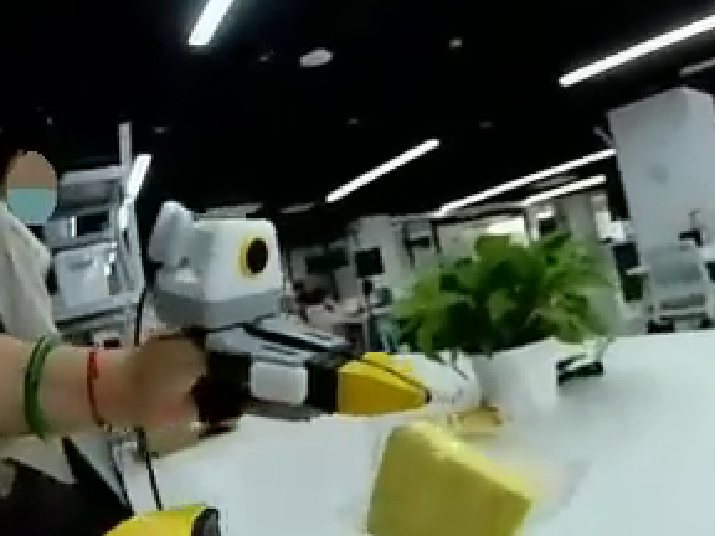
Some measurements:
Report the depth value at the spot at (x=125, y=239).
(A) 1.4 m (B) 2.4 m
B
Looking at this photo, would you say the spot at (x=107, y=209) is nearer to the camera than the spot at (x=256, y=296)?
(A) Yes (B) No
B
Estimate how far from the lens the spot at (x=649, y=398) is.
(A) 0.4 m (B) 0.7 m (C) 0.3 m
B
